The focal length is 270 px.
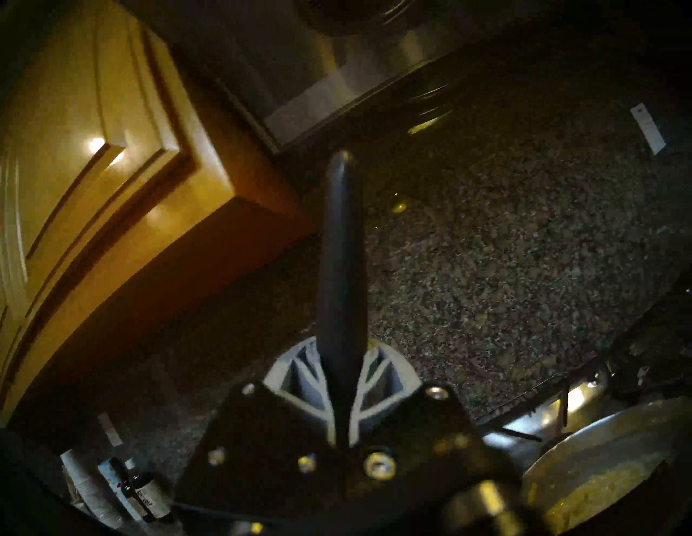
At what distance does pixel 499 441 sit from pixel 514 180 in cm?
43.3

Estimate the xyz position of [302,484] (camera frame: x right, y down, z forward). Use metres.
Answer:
(-0.008, 0.045, 0.049)

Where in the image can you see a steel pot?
(599, 460)

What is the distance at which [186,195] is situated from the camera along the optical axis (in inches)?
9.39

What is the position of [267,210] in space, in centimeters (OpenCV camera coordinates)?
(-8.4, -6.3, 29.5)

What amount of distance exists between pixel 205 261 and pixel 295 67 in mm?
318

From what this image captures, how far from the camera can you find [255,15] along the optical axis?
26.3 cm

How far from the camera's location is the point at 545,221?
428mm

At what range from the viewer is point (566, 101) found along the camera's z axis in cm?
40.9

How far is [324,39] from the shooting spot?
1.118 ft

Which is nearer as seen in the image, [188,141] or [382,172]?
[188,141]

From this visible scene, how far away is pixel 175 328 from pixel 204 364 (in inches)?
4.21

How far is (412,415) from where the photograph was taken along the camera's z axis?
67mm

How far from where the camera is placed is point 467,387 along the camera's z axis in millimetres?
457

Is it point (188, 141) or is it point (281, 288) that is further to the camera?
point (281, 288)

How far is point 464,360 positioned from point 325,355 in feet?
1.469

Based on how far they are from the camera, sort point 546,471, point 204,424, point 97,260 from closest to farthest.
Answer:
1. point 546,471
2. point 97,260
3. point 204,424

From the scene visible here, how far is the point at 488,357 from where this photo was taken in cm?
45.0
